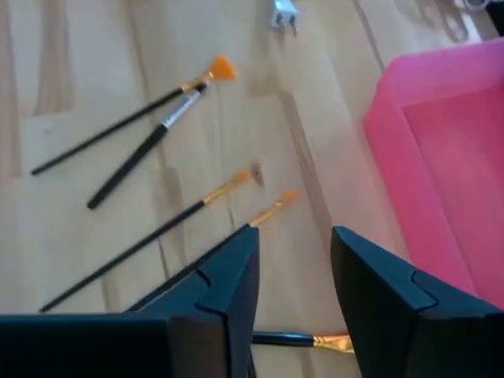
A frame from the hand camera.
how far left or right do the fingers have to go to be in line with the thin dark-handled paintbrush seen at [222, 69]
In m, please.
About 0.05 meters left, I think.
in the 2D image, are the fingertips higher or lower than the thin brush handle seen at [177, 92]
In the 2D image, the fingertips appear lower than the thin brush handle seen at [177, 92].
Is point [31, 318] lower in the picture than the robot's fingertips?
Yep.
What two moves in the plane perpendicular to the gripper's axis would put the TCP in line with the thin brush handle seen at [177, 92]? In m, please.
You'd move 0.09 meters left and 0.03 meters up.
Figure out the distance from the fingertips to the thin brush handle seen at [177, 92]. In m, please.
Roughly 0.22 meters.
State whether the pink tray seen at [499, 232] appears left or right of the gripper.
Right, I think.
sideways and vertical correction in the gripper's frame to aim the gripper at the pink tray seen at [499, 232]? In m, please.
It's 0.18 meters right and 0.08 meters down in the gripper's frame.
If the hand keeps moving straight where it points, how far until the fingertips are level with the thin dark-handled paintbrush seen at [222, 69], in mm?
It's 217 millimeters.
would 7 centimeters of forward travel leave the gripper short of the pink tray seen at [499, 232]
Yep
